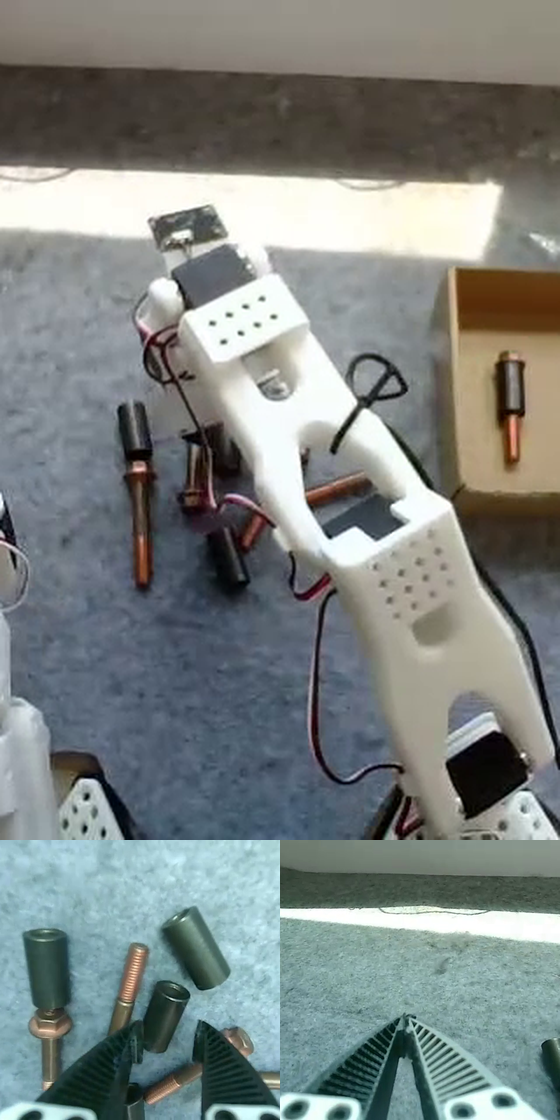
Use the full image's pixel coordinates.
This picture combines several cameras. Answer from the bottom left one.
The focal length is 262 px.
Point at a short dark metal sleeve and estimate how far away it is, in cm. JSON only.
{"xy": [165, 1015], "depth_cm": 12.5}
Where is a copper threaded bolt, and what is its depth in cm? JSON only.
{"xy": [126, 986], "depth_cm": 12.7}
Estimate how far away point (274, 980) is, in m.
0.132
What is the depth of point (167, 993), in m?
0.123
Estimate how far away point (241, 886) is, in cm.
11.3
